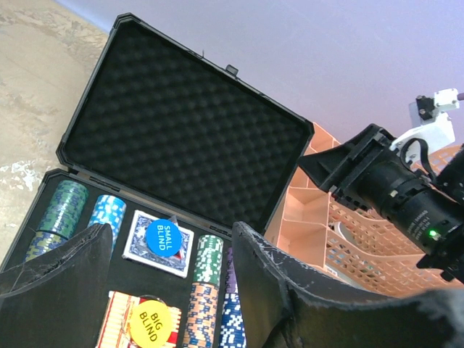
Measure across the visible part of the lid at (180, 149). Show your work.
Physical span ~ 20.6 cm
Edge pixels: (158, 200), (218, 67)
Span in the image = sqrt((218 - 158)**2 + (200 - 67)**2) = 146 px
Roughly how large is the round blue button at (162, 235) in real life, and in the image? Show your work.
Physical span ~ 4.9 cm
Edge pixels: (157, 220), (169, 256)
Span in the image = sqrt((169 - 157)**2 + (256 - 220)**2) = 38 px
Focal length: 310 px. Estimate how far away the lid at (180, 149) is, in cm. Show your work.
Depth = focal length * physical span / span in the image = 310 * 20.6 / 146 = 43.7 cm
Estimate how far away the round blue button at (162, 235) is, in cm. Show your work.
Depth = focal length * physical span / span in the image = 310 * 4.9 / 38 = 40.0 cm
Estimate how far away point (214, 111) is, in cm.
45.8
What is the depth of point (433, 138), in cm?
35.1
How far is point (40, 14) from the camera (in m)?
0.55
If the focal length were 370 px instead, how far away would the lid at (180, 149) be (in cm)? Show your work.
Depth = focal length * physical span / span in the image = 370 * 20.6 / 146 = 52.2 cm
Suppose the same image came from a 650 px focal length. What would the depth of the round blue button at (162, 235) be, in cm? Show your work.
Depth = focal length * physical span / span in the image = 650 * 4.9 / 38 = 83.8 cm
